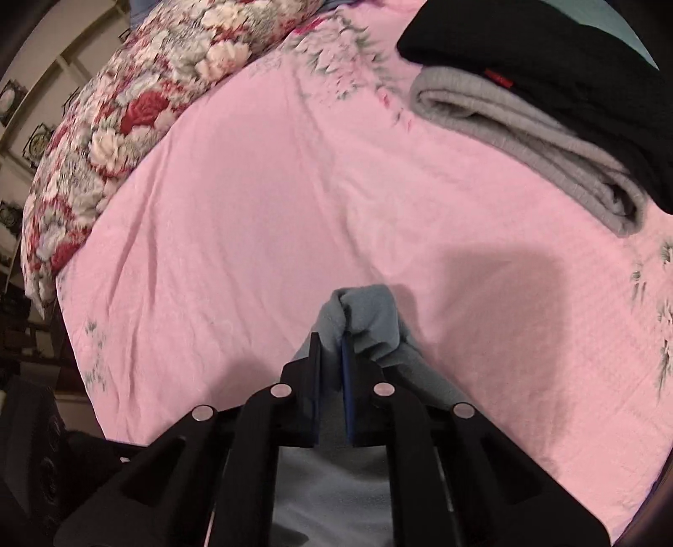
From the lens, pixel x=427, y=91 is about 16 cm away.
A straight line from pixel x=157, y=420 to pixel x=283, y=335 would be 14 cm long.
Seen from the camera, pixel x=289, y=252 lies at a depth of 19 cm.
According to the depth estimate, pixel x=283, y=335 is 17 cm from the camera.
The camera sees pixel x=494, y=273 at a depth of 15 cm.
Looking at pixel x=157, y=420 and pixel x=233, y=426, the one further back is pixel x=157, y=420.
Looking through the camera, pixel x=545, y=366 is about 12 cm away.
